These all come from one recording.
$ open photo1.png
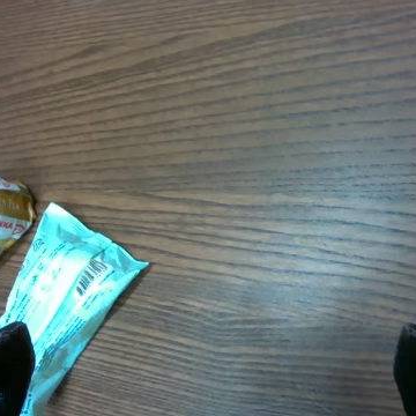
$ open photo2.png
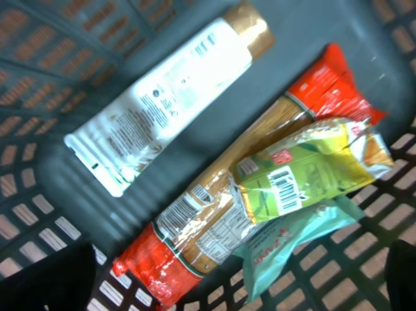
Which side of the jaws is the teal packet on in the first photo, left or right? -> Left.
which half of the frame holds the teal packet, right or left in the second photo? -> Right.
